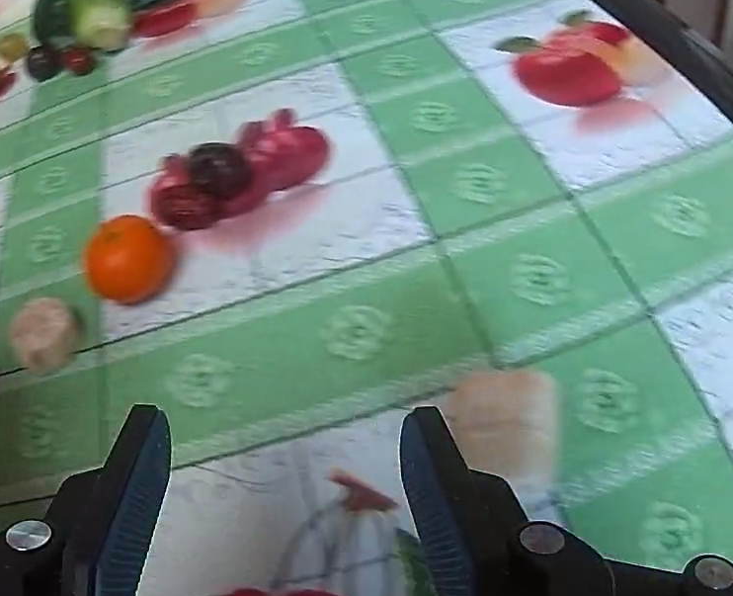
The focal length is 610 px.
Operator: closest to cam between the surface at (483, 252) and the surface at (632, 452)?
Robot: surface at (632, 452)
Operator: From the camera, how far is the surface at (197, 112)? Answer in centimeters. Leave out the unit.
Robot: 30.3
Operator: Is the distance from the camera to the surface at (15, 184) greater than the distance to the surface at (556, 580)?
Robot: Yes.
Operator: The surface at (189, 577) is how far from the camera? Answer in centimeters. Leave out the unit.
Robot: 16.3
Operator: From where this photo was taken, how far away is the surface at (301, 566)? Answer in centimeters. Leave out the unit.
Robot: 16.3
